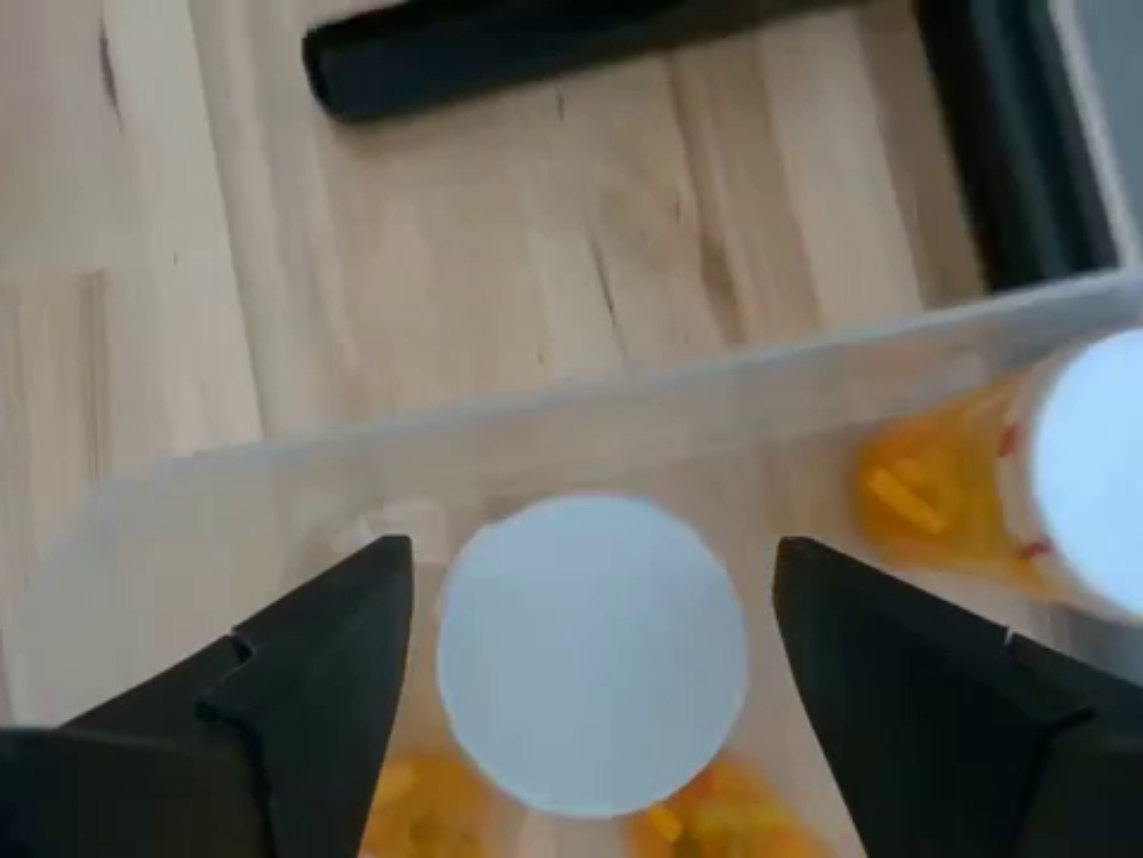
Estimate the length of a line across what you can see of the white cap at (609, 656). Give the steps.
True size ~ 4.3 cm
Edge pixels: (439, 656), (746, 656)
Apparent size = 746 - 439 = 307 px
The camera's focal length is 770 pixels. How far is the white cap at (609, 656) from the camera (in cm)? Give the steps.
Distance from the camera = focal length * true size / apparent size = 770 * 4.3 / 307 = 10.8 cm
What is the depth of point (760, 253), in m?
0.187
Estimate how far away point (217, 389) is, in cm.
18.2
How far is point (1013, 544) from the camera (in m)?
0.122
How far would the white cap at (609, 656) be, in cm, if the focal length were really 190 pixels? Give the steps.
Distance from the camera = focal length * true size / apparent size = 190 * 4.3 / 307 = 2.7 cm
